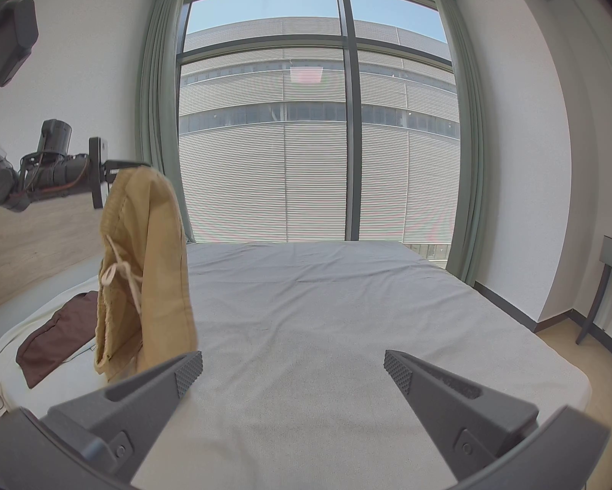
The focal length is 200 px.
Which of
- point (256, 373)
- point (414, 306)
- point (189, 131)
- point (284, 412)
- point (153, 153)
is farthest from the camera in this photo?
point (189, 131)

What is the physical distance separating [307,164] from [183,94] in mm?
1221

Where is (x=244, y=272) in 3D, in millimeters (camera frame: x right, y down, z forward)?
(-289, 127, 891)

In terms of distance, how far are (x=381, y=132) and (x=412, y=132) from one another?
10.78 inches

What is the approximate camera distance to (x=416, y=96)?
1280mm

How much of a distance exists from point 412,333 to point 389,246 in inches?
37.27

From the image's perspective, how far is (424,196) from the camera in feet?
4.80

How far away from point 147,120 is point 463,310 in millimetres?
2157

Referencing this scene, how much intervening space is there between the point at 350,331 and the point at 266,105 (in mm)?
1601

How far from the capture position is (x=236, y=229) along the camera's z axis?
59.95 inches

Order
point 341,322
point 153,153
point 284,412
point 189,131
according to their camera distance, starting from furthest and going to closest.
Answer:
point 189,131 > point 153,153 > point 341,322 > point 284,412

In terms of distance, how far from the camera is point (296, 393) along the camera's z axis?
32.2 centimetres

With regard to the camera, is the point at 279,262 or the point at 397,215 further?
the point at 397,215

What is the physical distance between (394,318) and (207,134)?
1.69 m

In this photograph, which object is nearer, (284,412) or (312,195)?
(284,412)

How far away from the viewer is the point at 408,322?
1.734ft

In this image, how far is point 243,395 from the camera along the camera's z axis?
31.0 cm

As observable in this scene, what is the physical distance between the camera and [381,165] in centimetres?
140.2

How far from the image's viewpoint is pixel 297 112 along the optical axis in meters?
1.36

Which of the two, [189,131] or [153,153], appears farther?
[189,131]

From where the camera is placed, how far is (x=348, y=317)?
571 mm

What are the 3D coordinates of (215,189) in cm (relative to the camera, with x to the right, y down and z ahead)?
(-70.3, -43.9, 142.9)

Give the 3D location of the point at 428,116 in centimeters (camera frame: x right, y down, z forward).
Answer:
(100.9, -105.1, 131.5)
